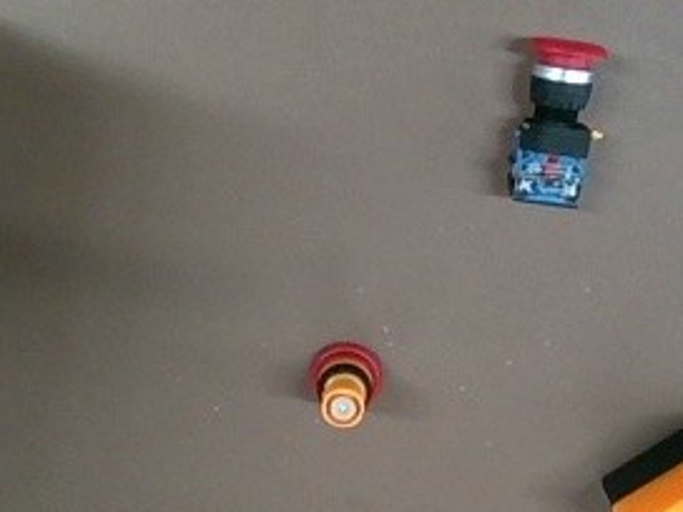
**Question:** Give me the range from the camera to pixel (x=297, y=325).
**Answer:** 20.4 inches

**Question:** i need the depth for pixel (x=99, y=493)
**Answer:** 21.4 inches

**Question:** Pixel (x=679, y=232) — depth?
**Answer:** 19.5 inches

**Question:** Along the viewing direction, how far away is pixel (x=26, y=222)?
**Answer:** 20.1 inches

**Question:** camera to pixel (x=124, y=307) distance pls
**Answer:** 20.4 inches

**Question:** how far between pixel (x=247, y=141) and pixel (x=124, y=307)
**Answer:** 4.4 inches

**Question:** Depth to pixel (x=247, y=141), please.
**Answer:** 19.5 inches

